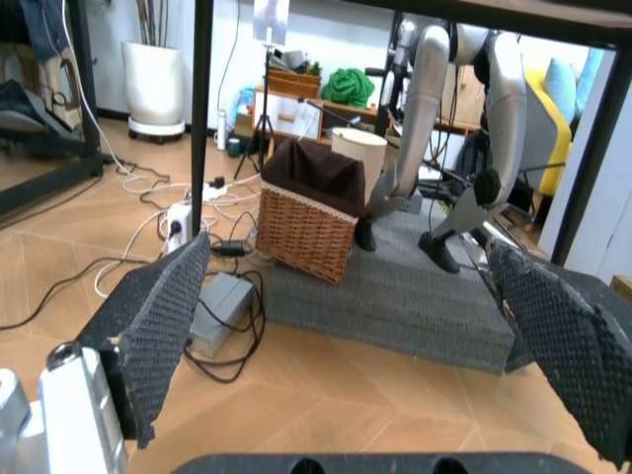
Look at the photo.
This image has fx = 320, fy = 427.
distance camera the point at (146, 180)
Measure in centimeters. 174.7 cm
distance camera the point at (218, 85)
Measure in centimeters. 252.7 cm
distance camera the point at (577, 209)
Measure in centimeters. 96.7 cm
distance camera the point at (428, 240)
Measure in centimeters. 129.2 cm
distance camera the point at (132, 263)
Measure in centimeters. 113.9 cm
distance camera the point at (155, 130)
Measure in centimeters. 220.8 cm
